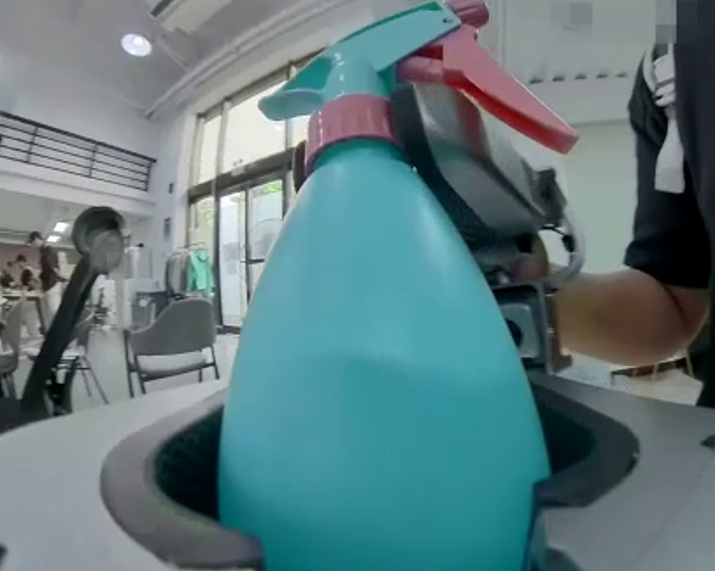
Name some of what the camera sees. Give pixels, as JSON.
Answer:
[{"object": "bottle", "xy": [382, 379]}, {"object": "pink trigger", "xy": [495, 91]}]

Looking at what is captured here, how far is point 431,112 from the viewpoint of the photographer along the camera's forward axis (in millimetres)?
68

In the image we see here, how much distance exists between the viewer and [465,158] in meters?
0.076

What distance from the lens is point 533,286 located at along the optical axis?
108 mm

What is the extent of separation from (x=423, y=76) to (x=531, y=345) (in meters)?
0.128

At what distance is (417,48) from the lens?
0.270ft

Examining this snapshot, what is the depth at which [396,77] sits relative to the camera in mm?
89

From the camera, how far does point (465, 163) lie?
0.078 m

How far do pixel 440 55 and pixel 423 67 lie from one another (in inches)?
0.44

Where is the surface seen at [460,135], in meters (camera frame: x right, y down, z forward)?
(0.033, -0.048, 0.073)

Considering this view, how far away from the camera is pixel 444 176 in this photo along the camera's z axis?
0.080 meters

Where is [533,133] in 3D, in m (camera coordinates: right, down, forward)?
(0.065, -0.055, 0.075)

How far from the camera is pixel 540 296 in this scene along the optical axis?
0.107 meters
